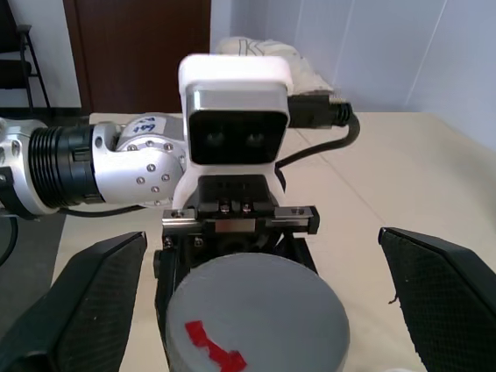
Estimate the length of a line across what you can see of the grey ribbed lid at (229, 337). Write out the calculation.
True size ≈ 4.5 cm
Edges: (165, 337), (349, 337)
Size in pixels = 349 - 165 = 184 px
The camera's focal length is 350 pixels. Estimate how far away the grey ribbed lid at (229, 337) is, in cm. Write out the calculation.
Distance from the camera = focal length * true size / size in pixels = 350 * 4.5 / 184 = 8.6 cm
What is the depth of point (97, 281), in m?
0.070
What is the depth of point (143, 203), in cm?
25.5
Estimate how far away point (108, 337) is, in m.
0.073
